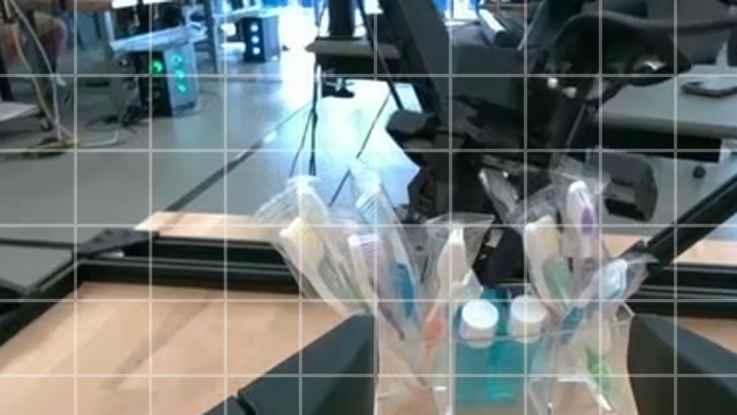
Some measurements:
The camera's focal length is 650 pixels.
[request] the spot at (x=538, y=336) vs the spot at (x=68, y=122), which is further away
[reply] The spot at (x=68, y=122) is the farther one.
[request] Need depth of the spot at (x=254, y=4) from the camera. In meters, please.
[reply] Roughly 5.14 m from the viewpoint.
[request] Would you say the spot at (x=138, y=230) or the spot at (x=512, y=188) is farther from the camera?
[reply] The spot at (x=138, y=230) is further.
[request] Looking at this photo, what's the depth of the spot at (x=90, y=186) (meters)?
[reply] 3.54 m from the camera.
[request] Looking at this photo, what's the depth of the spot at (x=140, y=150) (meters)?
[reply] Maybe 4.12 m.
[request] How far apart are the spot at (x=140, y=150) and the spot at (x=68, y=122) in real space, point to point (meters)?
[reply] Looks like 0.85 m.
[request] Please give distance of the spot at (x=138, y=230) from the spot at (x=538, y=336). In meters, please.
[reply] 0.48 m or so.
